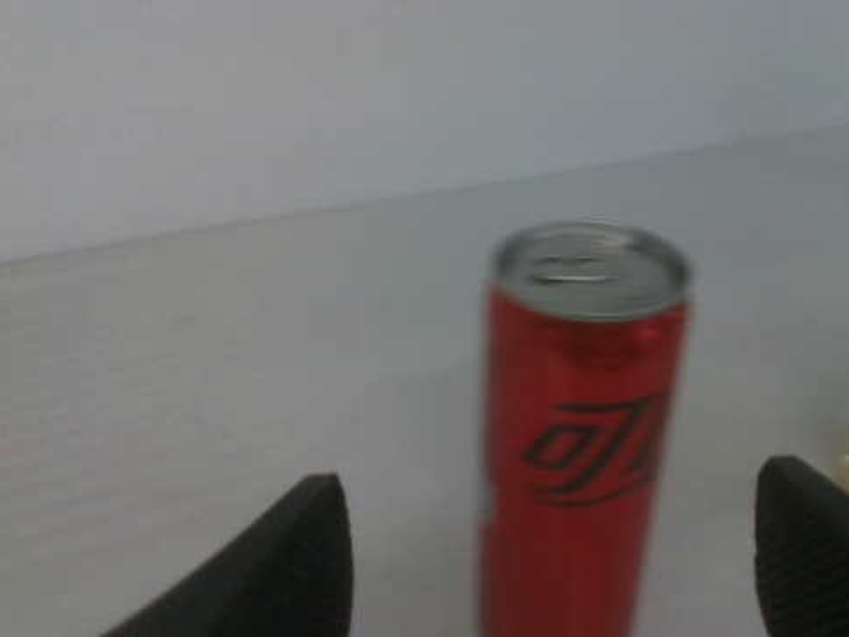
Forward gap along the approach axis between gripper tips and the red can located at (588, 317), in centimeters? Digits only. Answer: 7.6
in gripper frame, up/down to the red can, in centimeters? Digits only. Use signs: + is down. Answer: -0.4
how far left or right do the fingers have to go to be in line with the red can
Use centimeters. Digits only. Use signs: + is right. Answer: 0.9
